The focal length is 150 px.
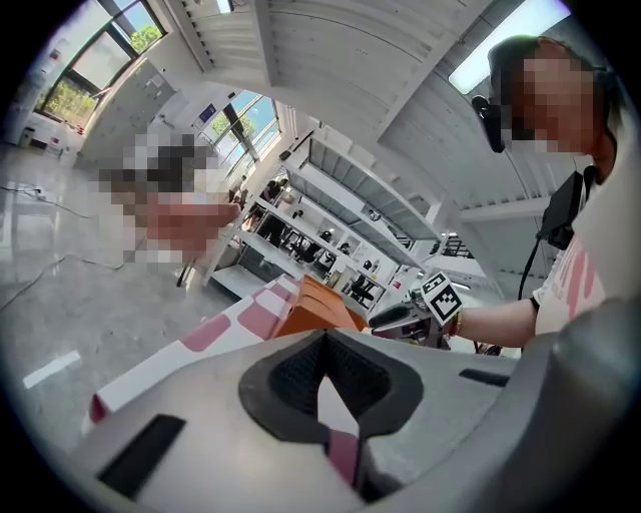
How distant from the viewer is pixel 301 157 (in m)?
6.291

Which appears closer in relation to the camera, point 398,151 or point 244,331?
point 244,331

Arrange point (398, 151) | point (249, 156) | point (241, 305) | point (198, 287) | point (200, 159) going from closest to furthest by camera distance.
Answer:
1. point (241, 305)
2. point (198, 287)
3. point (398, 151)
4. point (200, 159)
5. point (249, 156)

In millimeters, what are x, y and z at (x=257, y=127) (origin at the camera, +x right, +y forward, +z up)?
(-2536, 4698, 5049)

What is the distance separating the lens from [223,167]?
4.325 meters

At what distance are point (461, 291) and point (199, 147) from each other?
9163 millimetres

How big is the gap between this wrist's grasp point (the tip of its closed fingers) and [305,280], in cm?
29.6

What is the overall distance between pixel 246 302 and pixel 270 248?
1.469 m

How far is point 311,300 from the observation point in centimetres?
26.6

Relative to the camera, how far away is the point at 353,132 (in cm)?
187.6

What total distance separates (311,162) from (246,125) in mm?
4809

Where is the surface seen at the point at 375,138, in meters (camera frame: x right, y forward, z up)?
(0.768, 1.804, 1.675)

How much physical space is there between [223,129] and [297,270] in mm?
5101

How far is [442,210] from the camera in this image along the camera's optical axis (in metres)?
1.983

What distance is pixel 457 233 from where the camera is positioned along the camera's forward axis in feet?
7.298

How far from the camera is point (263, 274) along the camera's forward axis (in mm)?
1998

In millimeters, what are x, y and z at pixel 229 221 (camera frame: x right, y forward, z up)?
(-838, 1242, 299)

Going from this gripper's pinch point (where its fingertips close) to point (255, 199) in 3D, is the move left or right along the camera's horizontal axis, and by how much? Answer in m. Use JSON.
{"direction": "left", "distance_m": 0.612}

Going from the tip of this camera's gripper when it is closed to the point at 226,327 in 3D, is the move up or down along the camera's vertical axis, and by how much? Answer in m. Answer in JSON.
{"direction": "down", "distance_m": 0.045}

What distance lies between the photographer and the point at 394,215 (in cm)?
186.2

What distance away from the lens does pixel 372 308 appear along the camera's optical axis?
2.100 meters

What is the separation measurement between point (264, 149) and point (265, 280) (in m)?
7.059

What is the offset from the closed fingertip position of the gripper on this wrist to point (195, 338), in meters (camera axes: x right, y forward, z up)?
(-0.147, 0.016, -0.039)

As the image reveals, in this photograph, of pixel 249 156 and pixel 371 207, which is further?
pixel 249 156

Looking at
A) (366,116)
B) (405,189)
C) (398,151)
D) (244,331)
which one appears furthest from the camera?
(405,189)

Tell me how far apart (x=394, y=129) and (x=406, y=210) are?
125.9 cm

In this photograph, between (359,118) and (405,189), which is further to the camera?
(405,189)
